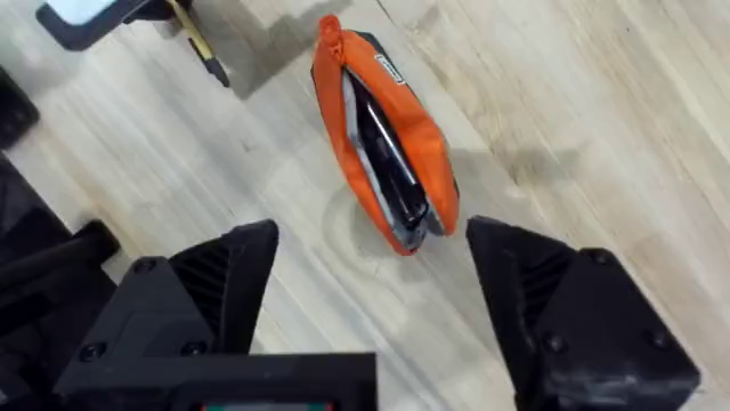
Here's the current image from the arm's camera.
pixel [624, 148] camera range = 43.6 cm
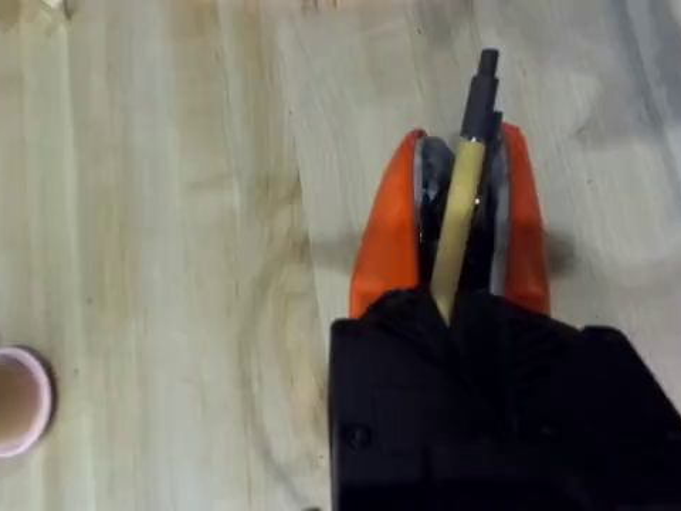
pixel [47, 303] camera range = 39.2 cm
